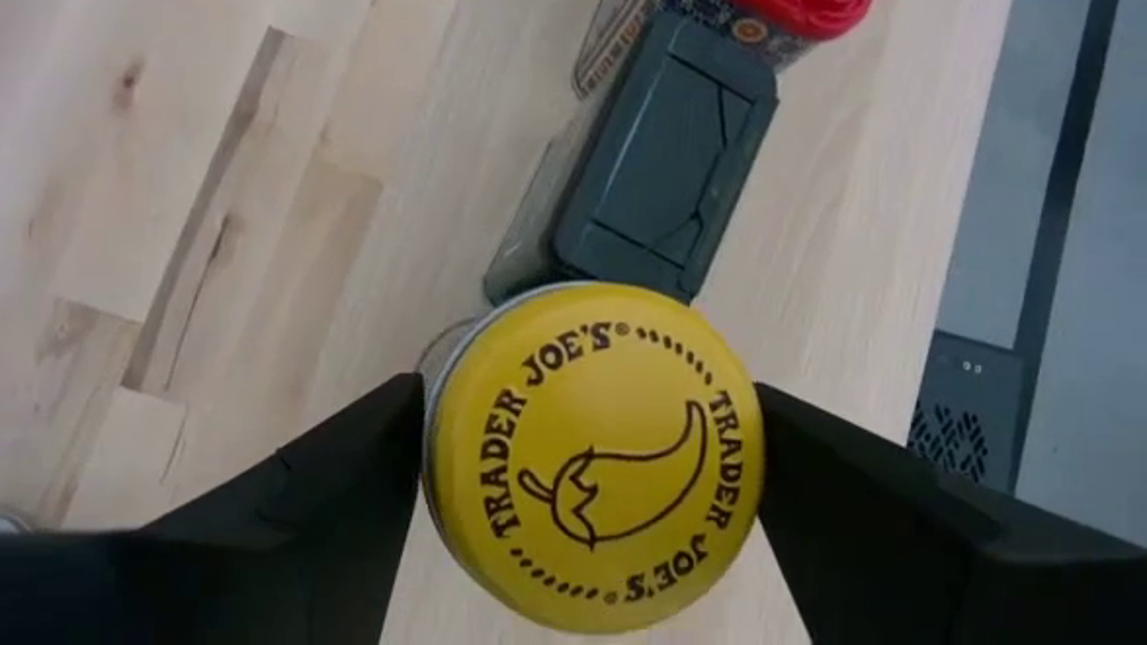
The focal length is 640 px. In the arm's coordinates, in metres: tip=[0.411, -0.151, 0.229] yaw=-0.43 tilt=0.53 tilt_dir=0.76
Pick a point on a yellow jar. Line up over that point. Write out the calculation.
Yellow jar: pixel (593, 454)
Where the gripper would land: (587, 406)
Gap right in the picture ≈ -0.007 m
Gap up in the picture ≈ -0.006 m
Picture right, in the arm's axes = (cos(yaw), sin(yaw)) = (cos(-0.43), sin(-0.43)) = (0.909, -0.417)
Picture up, in the arm's axes = (-sin(yaw), cos(yaw)) = (0.417, 0.909)
Move = gap right × picture right + gap up × picture up = -0.007 × (0.909, -0.417) + (-0.006) × (0.417, 0.909) = (-0.009, -0.003) m
New position = tip + move = (0.411, -0.151) + (-0.009, -0.003) = (0.402, -0.154) m
Distance to move = √((-0.009)² + (-0.003)²) = 0.009 m
Lined up before moving (within 0.02 m)? 0.009 < 0.02, so yes
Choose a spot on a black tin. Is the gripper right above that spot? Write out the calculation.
Black tin: pixel (665, 147)
Where the gripper would land: (587, 406)
Gap right in the picture ≈ 0.017 m
Gap up in the picture ≈ 0.049 m
Picture right, in the arm's axes = (cos(yaw), sin(yaw)) = (cos(-0.43), sin(-0.43)) = (0.909, -0.417)
Picture up, in the arm's axes = (-sin(yaw), cos(yaw)) = (0.417, 0.909)
Move = gap right × picture right + gap up × picture up = 0.017 × (0.909, -0.417) + 0.049 × (0.417, 0.909) = (0.036, 0.037) m
New position = tip + move = (0.411, -0.151) + (0.036, 0.037) = (0.447, -0.114) m
Distance to move = √(0.036² + 0.037²) = 0.052 m
Lined up (within 0.02 m)? 0.052 ≥ 0.02, so no
